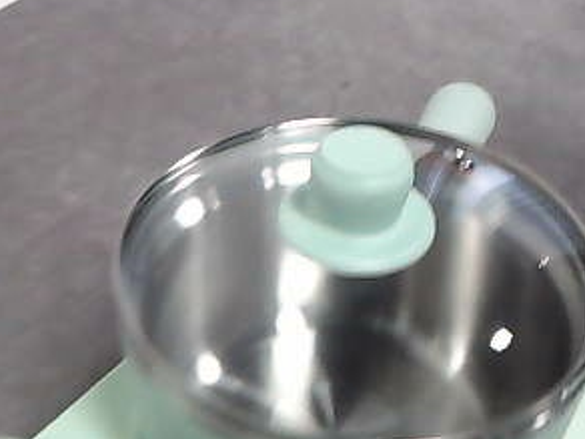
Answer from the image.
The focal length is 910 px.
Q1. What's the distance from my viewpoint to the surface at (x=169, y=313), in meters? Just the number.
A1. 0.309

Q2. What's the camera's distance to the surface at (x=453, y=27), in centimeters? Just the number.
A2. 72.6

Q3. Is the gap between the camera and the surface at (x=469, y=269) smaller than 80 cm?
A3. yes

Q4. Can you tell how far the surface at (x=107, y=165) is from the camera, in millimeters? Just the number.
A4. 583

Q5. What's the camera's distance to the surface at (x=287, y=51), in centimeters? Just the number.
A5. 69.7

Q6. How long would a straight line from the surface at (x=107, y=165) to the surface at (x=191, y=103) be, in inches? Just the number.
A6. 3.5

